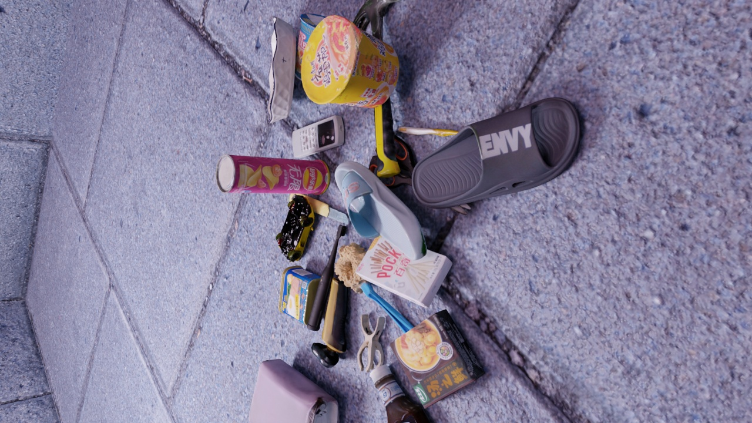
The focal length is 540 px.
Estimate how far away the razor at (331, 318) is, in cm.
102.6
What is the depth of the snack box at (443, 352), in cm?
84.0
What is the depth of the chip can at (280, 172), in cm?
101.8
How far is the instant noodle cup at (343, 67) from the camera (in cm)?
86.7
